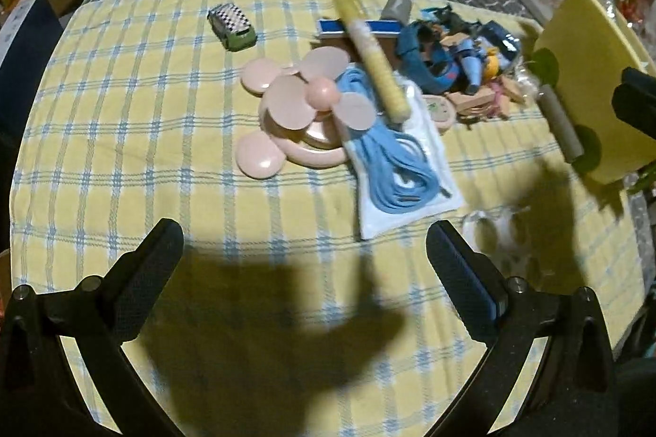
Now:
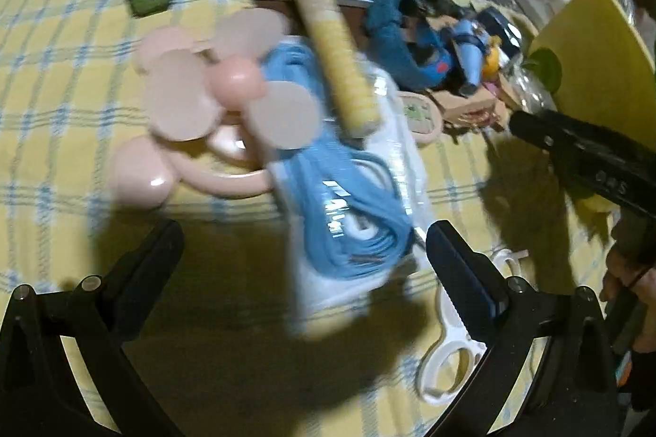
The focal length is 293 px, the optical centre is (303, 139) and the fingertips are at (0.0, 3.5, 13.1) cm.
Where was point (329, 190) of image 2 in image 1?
[383, 156]
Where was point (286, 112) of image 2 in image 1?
[354, 111]
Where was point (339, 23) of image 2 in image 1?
[381, 54]
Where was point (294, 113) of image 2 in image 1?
[359, 111]
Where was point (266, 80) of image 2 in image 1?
[340, 92]
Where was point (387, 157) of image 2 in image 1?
[418, 136]
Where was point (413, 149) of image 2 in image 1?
[435, 131]
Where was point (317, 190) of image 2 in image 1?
[375, 156]
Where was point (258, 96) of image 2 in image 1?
[337, 102]
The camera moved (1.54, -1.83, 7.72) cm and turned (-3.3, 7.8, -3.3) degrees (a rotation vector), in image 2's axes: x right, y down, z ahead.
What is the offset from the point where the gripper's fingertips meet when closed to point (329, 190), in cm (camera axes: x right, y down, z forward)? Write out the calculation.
Match in image 1: (383, 156)
Lens distortion: small
Corrected for the turn = (383, 156) rotated by (3.3, -7.8, 3.3) degrees = (341, 142)
Disparity in y = 142 − 190 = -48 px
Pixels from centre = 142 − 139 = 3 px
Depth = (focal length × move down − pixels from centre × move ahead) ÷ disparity = (293 × (-1.83) − 3 × 7.72) ÷ (-48) = (-536.19 − 23.16) ÷ (-48) = -559.35 ÷ (-48) = 11.7 cm
Right of the camera = (x − centre x) × depth ÷ focal length = (329 − 303) × 11.7 ÷ 293 = 1.0 cm
Down from the camera = (y − centre y) × depth ÷ focal length = (190 − 139) × 11.7 ÷ 293 = 2.0 cm
From the fingertips = (right, down, depth) − fingertips = (1.0, 2.0, 11.7) − (0.0, 3.5, 13.1) = (1.0, -1.5, -1.4) cm
Would closing now pinch that exact spot? maybe
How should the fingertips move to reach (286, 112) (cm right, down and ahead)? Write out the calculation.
Match in image 1: (354, 111)
Lens distortion: small
Corrected for the turn = (354, 111) rotated by (3.3, -7.8, 3.3) degrees = (316, 96)
Disparity in x = 316 − 286 = 30 px
Pixels from centre = 316 − 303 = 13 px
Depth = (focal length × move right − pixels from centre × move ahead) ÷ disparity = (293 × 1.54 − 13 × 7.72) ÷ 30 = (451.22 − 100.36) ÷ 30 = 350.86 ÷ 30 = 11.7 cm
Right of the camera = (x − centre x) × depth ÷ focal length = (286 − 303) × 11.7 ÷ 293 = -0.7 cm
Down from the camera = (y − centre y) × depth ÷ focal length = (112 − 139) × 11.7 ÷ 293 = -1.1 cm
From the fingertips = (right, down, depth) − fingertips = (-0.7, -1.1, 11.7) − (0.0, 3.5, 13.1) = (-0.7, -4.6, -1.4) cm
Would closing now pinch that exact spot? no
